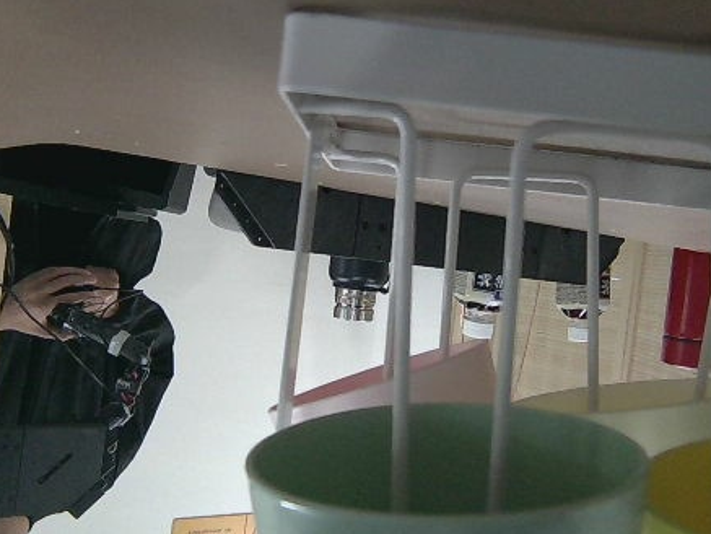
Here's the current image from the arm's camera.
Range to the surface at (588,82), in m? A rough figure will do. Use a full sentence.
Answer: The range from the camera to the surface at (588,82) is 0.13 meters.
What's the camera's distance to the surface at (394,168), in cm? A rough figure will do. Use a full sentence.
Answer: The camera sees the surface at (394,168) at a depth of 24 centimeters.
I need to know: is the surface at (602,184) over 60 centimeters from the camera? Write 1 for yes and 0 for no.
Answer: 0
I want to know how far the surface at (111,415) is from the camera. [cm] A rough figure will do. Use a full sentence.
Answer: Seen from the camera, the surface at (111,415) lies at a depth of 112 centimeters.
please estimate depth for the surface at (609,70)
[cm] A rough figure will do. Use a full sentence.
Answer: The z-distance from the camera to the surface at (609,70) is 13 centimeters.
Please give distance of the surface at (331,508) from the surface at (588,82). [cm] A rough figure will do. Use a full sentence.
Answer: Measured in 3D, the distance from the surface at (331,508) to the surface at (588,82) is 8 centimeters.
